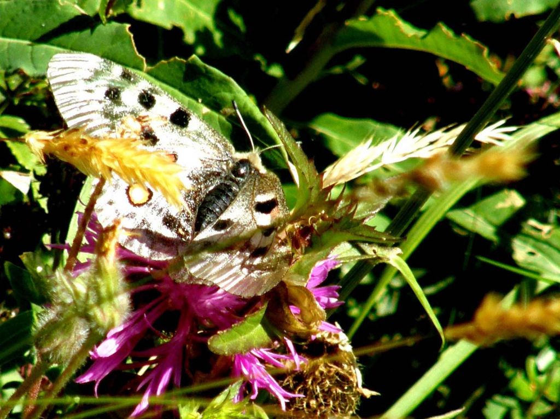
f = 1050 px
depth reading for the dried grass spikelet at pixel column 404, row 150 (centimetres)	23.8
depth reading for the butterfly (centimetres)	26.0
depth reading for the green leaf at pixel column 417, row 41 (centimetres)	31.2
